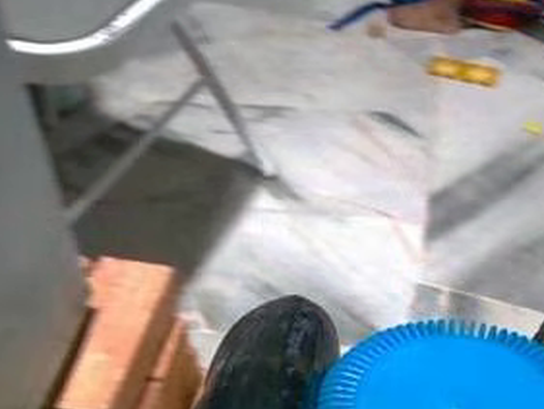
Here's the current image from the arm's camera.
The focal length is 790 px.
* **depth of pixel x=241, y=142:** 55.2 in
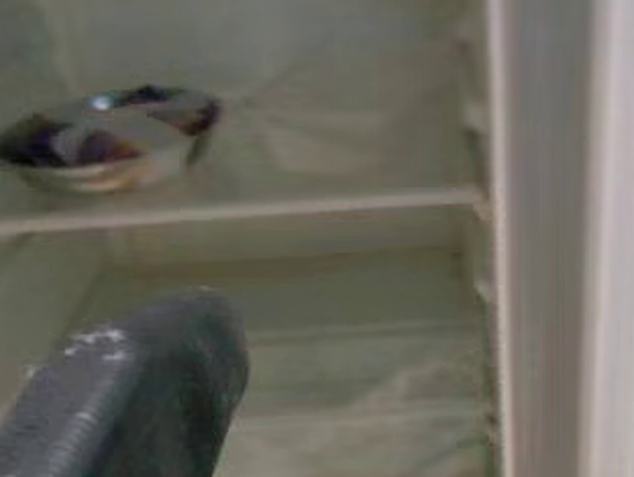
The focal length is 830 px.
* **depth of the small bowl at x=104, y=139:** 24.1 in
